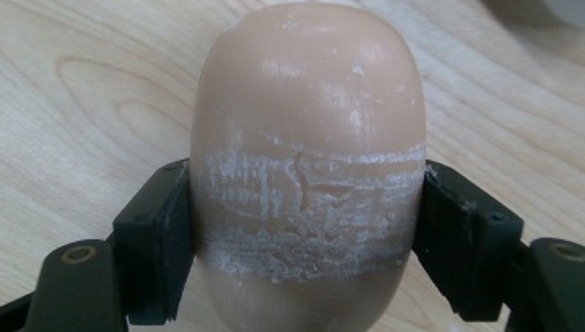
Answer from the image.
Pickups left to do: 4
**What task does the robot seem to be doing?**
It seems to be picking up or moving a tan, soap-like bar over a wooden surface.

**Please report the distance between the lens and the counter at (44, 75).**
Approx. 11.1 centimetres.

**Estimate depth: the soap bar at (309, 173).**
Approx. 7.3 centimetres.

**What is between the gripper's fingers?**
A tan, rounded bar with white cracked marks

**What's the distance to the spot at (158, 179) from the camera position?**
Approx. 8.3 centimetres.

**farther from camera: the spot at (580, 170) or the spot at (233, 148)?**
The spot at (580, 170).

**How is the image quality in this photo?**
Slightly soft and grainy

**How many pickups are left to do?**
There are 4 pickups left to do.

